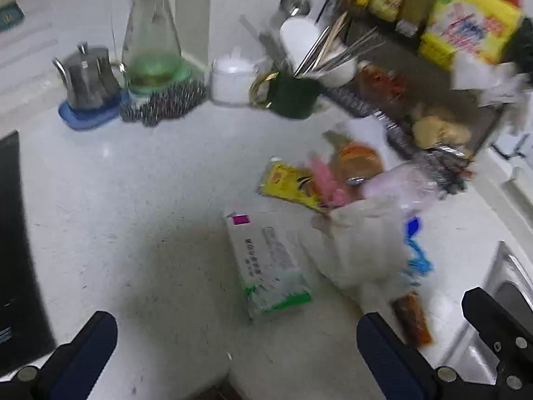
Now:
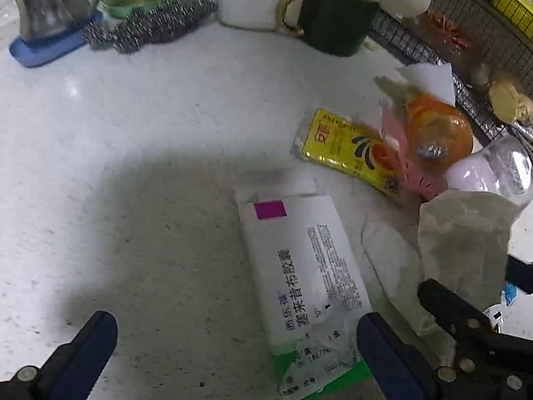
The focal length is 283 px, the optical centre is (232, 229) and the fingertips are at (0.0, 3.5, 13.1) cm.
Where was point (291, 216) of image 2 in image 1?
[253, 222]
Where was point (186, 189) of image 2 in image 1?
[193, 213]
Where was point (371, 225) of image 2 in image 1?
[305, 228]
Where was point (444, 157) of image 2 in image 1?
[361, 183]
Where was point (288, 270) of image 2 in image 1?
[250, 248]
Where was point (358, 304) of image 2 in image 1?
[290, 265]
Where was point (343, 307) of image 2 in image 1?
[281, 266]
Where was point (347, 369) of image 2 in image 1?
[285, 297]
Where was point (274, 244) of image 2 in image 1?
[243, 237]
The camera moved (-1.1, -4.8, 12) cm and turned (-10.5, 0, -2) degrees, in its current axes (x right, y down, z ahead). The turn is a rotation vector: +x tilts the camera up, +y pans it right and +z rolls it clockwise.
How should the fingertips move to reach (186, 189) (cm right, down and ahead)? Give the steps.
In image 1: (193, 213)
Lens distortion: small
Corrected for the turn = (193, 213) rotated by (10.5, 0, 2) degrees = (193, 158)
Shift in y = 158 - 189 = -31 px
Pixels from centre = 158 - 229 = -71 px
Depth = (focal length · move down - pixels from centre · move ahead) / shift = (283 · (-4.8) - (-71) · 12) / (-31) = (-1358.4 - (-852)) / (-31) = -506.4 / (-31) = 16.3 cm
Right of the camera = (x - centre x) · depth / focal length = (186 - 232) · 16.3 / 283 = -2.6 cm
Down from the camera = (y - centre y) · depth / focal length = (189 - 229) · 16.3 / 283 = -2.3 cm
Offset = (right, down, depth) - fingertips = (-2.6, -2.3, 16.3) - (0.0, 3.5, 13.1) = (-2.6, -5.8, 3.2) cm
Between the fingers? no
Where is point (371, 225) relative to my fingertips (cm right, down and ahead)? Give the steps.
In image 1: (305, 228)
Lens distortion: too large to triangulate
Estimated depth ≈ 17.1 cm
Right of the camera ≈ 9.2 cm
Down from the camera ≈ -0.2 cm
Offset = (right, down, depth) - fingertips = (9.2, -0.2, 17.1) - (0.0, 3.5, 13.1) = (9.2, -3.7, 4.0) cm
Between the fingers? no
